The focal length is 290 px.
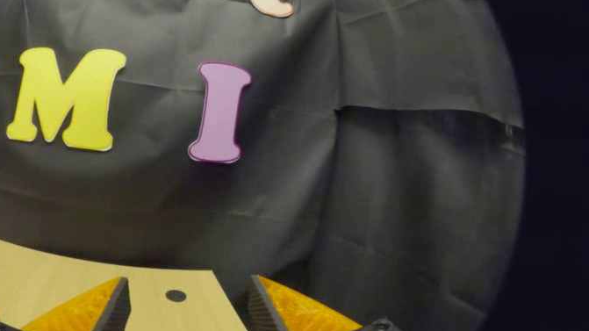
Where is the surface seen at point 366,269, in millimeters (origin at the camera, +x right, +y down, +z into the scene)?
(250, 353, 802)

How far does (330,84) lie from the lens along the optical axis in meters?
0.952

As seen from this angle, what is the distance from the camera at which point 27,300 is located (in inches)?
12.12

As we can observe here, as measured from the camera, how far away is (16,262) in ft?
1.314

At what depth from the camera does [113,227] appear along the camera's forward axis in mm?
615

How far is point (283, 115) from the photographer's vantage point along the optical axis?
2.775ft

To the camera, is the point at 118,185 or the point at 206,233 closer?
the point at 118,185

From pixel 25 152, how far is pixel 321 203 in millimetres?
942

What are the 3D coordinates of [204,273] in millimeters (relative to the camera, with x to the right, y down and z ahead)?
(-233, 353, 715)

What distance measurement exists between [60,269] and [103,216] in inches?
8.32

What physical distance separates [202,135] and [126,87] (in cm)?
25.1

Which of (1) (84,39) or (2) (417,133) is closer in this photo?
(1) (84,39)

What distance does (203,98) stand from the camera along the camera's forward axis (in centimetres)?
69.6

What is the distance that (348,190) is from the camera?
905 millimetres

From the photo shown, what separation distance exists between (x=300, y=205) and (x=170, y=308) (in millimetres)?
532

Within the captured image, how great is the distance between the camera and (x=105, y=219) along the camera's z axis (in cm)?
60.1

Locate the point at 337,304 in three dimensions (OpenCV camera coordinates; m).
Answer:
(0.187, 0.511, 0.835)

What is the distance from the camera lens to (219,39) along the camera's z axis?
0.716 metres

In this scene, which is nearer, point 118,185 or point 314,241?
point 118,185

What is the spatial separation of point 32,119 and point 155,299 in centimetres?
62.1

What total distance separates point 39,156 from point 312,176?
0.822 metres
